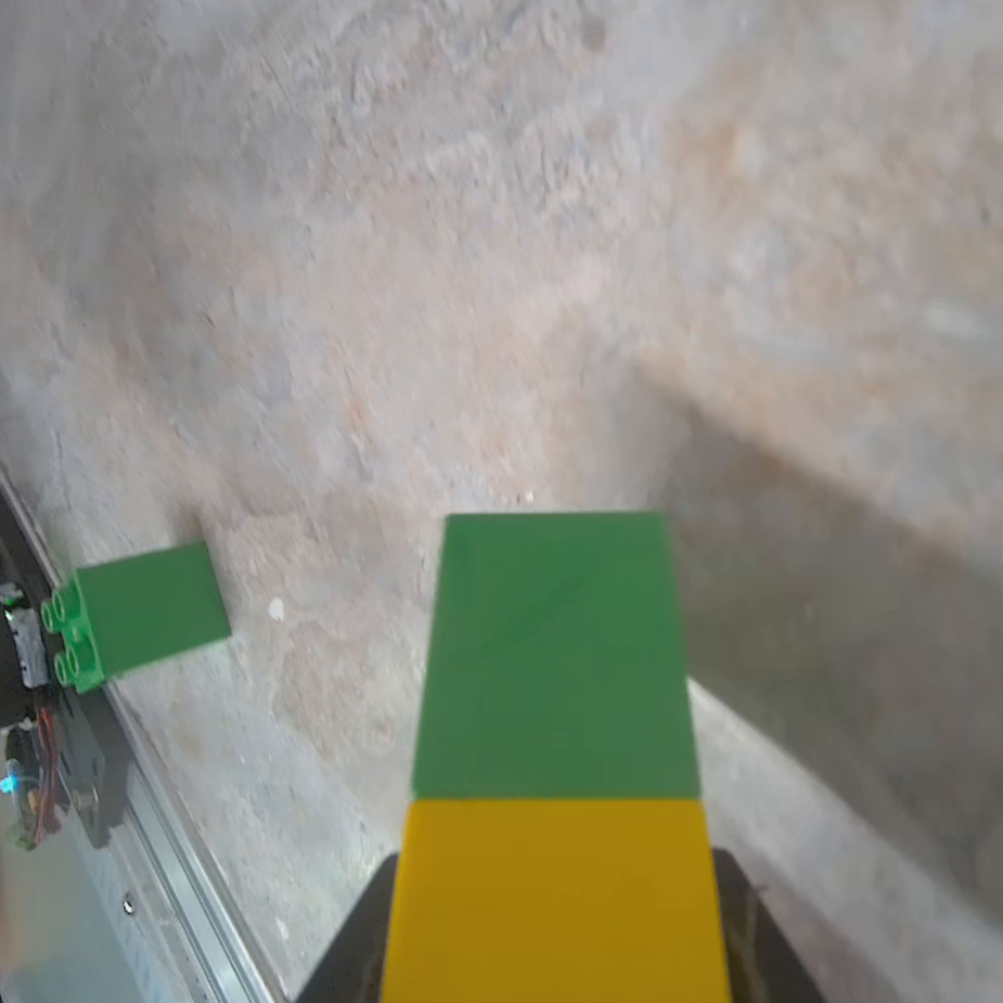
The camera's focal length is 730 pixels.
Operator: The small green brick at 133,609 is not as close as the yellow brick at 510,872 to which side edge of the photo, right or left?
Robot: right
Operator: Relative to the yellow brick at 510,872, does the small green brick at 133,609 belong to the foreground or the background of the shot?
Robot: the background
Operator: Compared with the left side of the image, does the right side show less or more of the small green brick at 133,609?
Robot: less
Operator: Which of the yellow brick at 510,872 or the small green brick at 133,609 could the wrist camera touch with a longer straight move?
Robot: the small green brick
